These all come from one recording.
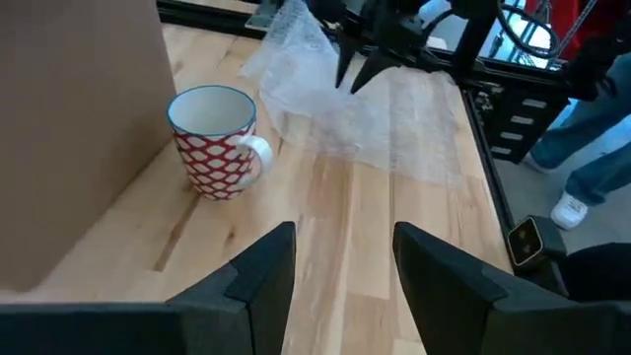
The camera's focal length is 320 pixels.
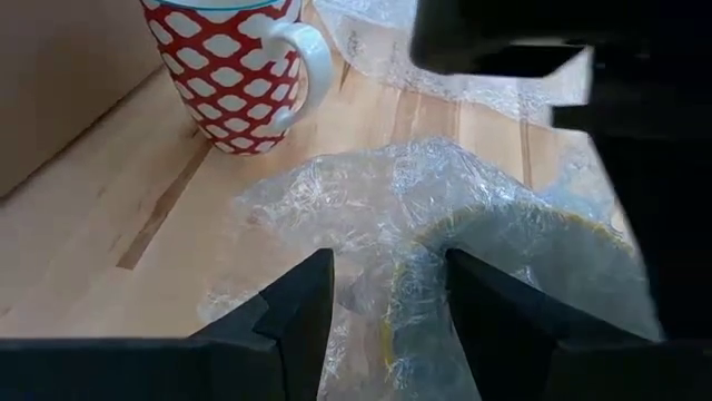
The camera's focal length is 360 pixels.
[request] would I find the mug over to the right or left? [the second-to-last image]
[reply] Left.
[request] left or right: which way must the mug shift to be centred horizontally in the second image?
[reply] Right.
